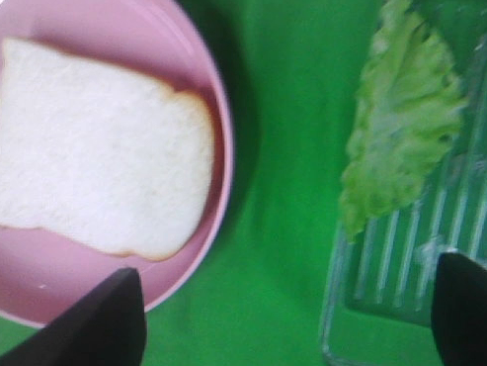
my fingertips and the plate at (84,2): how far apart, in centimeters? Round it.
~22 centimeters.
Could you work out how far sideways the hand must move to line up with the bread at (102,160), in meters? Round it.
0.09 meters to the left.
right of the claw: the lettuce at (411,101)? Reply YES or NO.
YES.
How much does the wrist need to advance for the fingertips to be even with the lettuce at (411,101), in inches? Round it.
~6 inches.
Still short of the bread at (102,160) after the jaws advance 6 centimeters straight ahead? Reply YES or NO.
YES.
